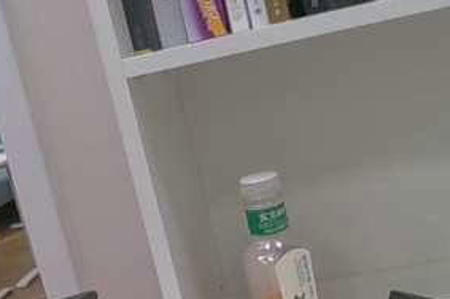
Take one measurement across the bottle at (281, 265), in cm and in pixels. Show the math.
Physical span ~ 6.6 cm
Opposite edges: (245, 274), (310, 259)
Span in the image = sqrt((310 - 245)**2 + (274 - 259)**2) = 67 px
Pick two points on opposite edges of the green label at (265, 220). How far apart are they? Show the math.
Physical span ~ 3.8 cm
Opposite edges: (248, 225), (286, 216)
Span in the image = sqrt((286 - 248)**2 + (225 - 216)**2) = 39 px
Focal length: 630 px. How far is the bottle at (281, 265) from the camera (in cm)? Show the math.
Distance = focal length * physical span / span in the image = 630 * 6.6 / 67 = 62.1 cm
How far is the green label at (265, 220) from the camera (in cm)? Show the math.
Distance = focal length * physical span / span in the image = 630 * 3.8 / 39 = 61.4 cm
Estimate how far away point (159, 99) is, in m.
0.679
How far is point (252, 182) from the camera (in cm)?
58.8
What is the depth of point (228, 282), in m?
0.840
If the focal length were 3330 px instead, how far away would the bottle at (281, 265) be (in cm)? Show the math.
Distance = focal length * physical span / span in the image = 3330 * 6.6 / 67 = 328.0 cm
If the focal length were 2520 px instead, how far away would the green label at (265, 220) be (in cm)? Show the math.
Distance = focal length * physical span / span in the image = 2520 * 3.8 / 39 = 245.5 cm
